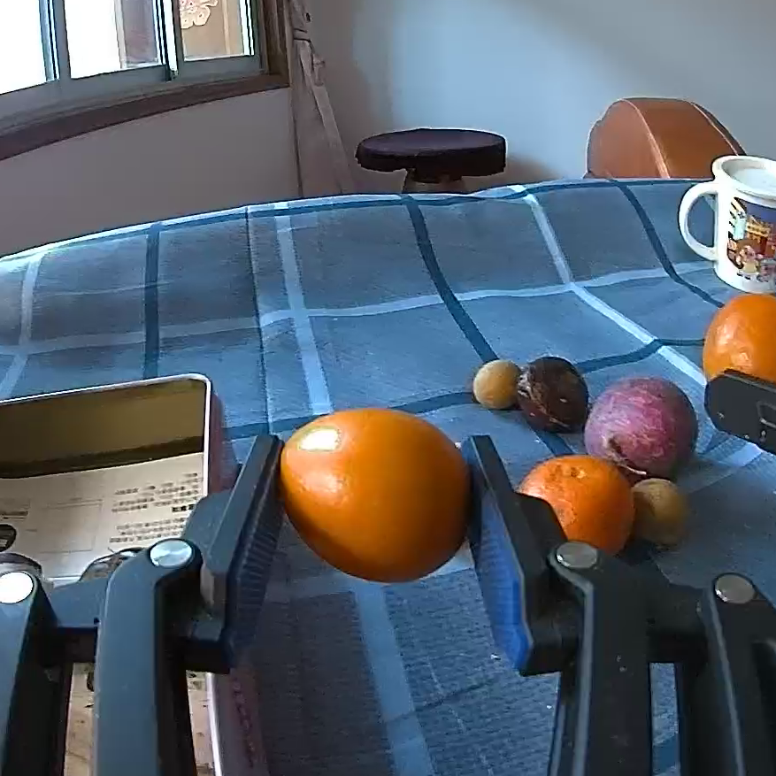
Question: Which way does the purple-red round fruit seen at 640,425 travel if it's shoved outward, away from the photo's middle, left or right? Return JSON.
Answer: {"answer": "right"}

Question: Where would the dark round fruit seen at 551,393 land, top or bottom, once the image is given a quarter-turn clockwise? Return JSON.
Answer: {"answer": "bottom"}

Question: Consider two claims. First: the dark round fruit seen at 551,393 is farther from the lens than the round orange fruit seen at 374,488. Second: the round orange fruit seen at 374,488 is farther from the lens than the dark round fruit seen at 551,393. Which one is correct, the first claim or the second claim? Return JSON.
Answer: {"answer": "the first claim"}

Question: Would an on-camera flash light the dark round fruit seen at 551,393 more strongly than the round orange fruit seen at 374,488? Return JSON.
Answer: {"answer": "no"}

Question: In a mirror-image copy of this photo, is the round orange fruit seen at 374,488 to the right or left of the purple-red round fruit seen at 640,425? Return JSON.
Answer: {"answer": "right"}

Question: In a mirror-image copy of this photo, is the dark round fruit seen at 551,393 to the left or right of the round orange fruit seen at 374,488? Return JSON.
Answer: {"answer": "left"}

